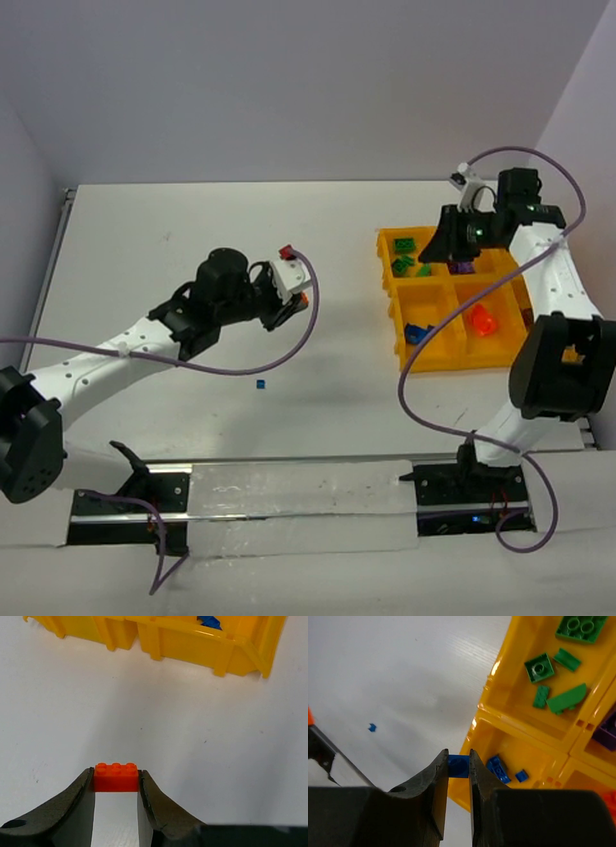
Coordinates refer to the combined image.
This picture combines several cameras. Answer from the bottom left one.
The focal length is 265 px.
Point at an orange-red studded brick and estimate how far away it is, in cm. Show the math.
Location: (116, 777)
Opposite edges: (115, 763), (115, 791)
Apparent size = 791 − 763 = 28 px
Actual size ≈ 1.6 cm
Distance from the camera = focal length × actual size ÷ apparent size = 265 × 1.6 ÷ 28 = 15.1 cm
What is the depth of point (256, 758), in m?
0.311
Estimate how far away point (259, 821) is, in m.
0.291
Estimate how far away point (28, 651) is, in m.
0.419
